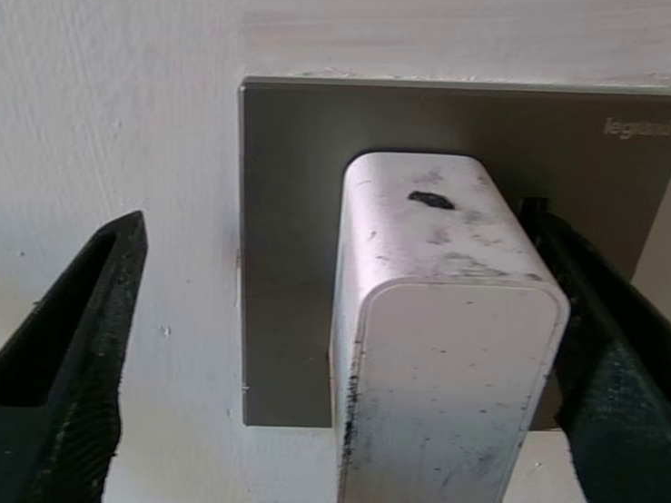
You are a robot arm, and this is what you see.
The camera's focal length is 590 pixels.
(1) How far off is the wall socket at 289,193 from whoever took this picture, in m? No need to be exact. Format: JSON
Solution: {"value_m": 0.12}
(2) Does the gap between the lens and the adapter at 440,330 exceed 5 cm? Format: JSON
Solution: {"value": true}
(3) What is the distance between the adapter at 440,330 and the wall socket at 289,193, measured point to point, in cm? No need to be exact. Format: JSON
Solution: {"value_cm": 5}
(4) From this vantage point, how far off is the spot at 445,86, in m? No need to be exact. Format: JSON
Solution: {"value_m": 0.12}
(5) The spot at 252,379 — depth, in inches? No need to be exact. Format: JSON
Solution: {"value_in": 6}
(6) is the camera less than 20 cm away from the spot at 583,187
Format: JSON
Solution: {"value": true}
